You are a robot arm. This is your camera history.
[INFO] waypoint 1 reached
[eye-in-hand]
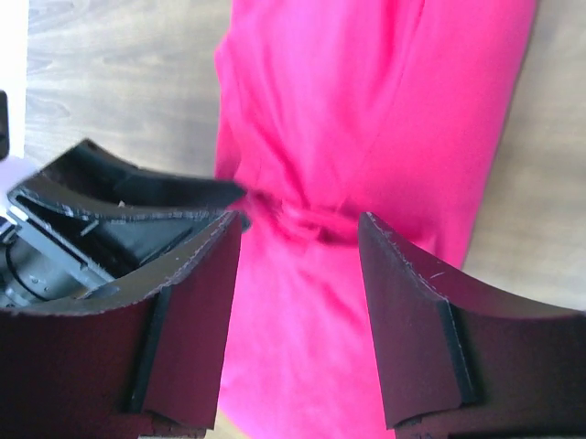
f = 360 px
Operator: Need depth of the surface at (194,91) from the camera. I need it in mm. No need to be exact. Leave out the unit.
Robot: 334
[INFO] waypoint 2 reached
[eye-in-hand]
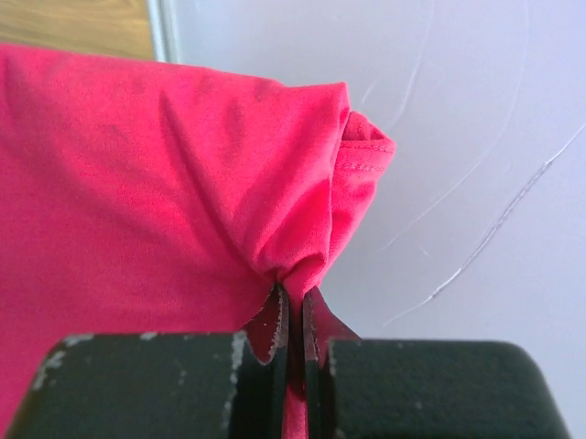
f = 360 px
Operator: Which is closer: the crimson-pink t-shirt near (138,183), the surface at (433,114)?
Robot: crimson-pink t-shirt near (138,183)
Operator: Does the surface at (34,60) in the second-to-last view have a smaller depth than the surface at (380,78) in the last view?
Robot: no
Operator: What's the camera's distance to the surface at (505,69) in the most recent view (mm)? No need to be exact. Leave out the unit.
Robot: 237
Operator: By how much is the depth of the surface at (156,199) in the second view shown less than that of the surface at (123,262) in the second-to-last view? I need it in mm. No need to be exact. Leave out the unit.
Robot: 37
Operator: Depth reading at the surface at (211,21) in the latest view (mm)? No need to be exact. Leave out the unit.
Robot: 347
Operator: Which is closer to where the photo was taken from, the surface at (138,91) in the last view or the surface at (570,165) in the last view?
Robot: surface at (138,91) in the last view
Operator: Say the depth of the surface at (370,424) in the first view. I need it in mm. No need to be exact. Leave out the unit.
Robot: 215
